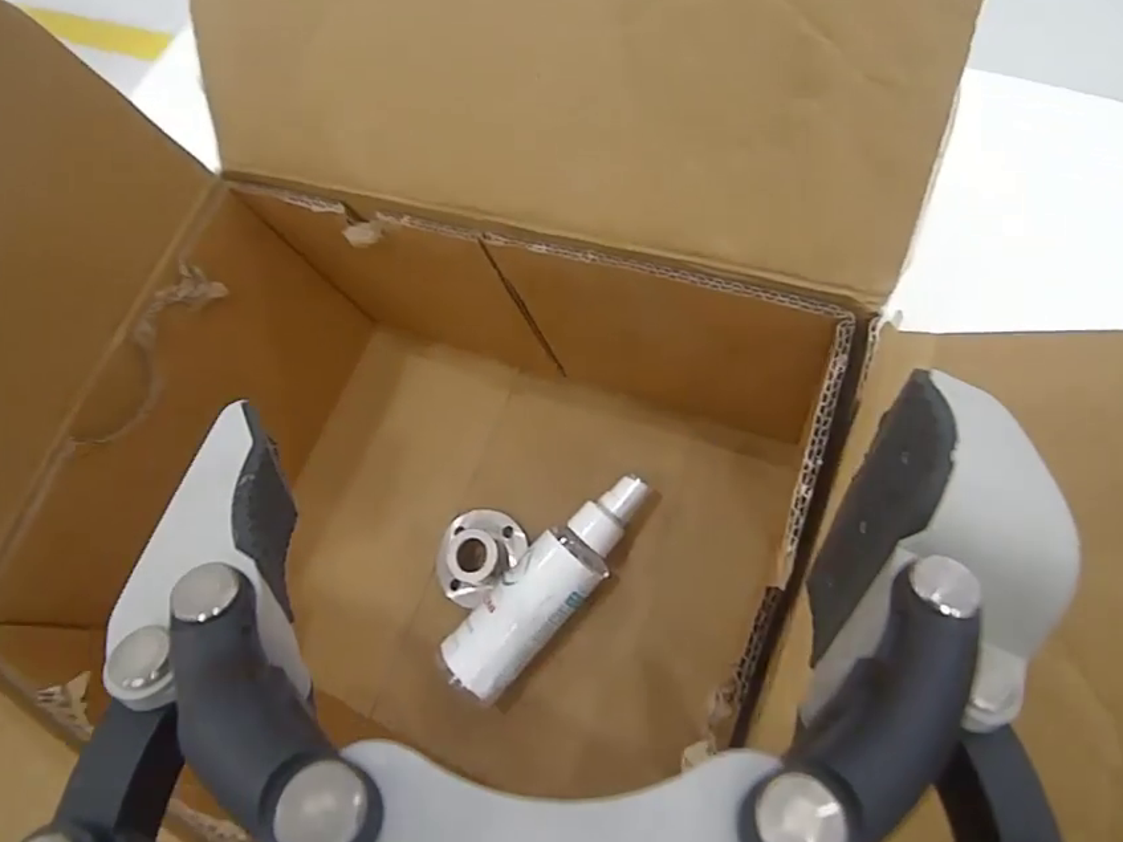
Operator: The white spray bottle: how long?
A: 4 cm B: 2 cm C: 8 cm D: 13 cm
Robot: D
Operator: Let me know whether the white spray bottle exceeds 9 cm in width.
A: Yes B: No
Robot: B
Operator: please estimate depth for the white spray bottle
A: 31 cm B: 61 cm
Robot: A
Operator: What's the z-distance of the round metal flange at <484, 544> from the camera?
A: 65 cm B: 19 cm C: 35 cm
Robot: C
